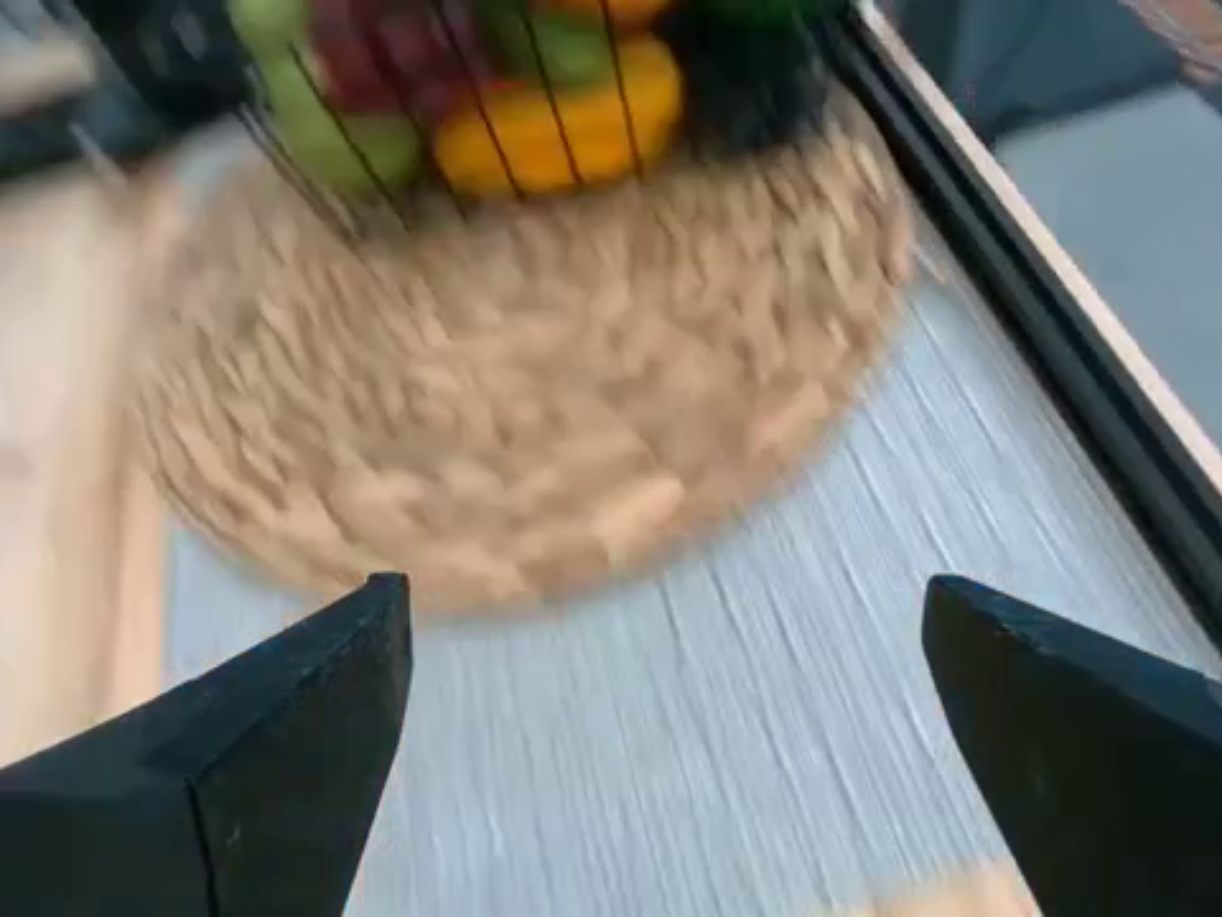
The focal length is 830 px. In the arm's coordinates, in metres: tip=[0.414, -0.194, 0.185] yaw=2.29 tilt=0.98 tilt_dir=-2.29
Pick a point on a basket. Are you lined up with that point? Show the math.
Basket: pixel (482, 92)
Going straight down, the gripper lands at: (751, 854)
Offset right in the picture ≈ -0.076 m
Offset up in the picture ≈ 0.264 m
Picture right, in the arm's axes = (cos(yaw), sin(yaw)) = (cos(2.29), sin(2.29)) = (-0.659, 0.752)
Picture up, in the arm's axes = (-sin(yaw), cos(yaw)) = (-0.752, -0.659)
Move = offset right · picture right + offset up · picture up = -0.076 · (-0.659, 0.752) + 0.264 · (-0.752, -0.659) = (-0.148, -0.231) m
Target = tip + move = (0.414, -0.194) + (-0.148, -0.231) = (0.266, -0.425) m
Distance to move = √((-0.148)² + (-0.231)²) = 0.274 m
Lined up (within 0.02 m)? 0.274 ≥ 0.02, so no
